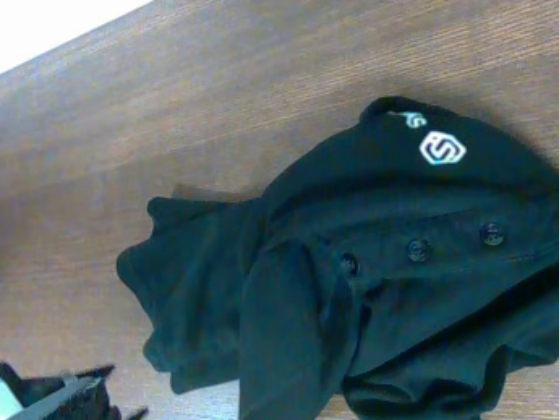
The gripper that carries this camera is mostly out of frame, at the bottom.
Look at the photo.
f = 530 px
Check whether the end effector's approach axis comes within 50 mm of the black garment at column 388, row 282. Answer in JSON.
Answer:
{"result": false}
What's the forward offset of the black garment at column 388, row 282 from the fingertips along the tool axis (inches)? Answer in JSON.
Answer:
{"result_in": 7.4}
